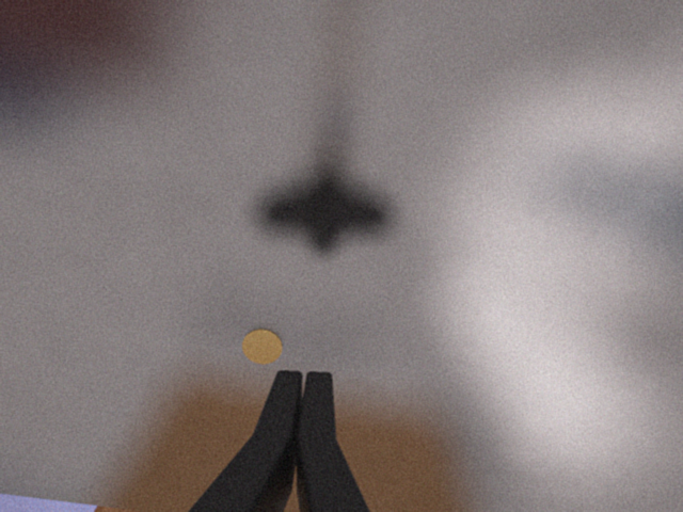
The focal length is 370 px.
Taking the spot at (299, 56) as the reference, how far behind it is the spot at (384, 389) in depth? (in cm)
~6.4 cm
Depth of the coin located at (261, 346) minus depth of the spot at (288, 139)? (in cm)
~3.7 cm
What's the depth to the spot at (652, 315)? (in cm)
~21.1 cm
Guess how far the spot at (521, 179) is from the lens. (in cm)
~18.4 cm
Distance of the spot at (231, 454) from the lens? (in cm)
~24.5 cm
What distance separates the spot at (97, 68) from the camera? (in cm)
~16.5 cm
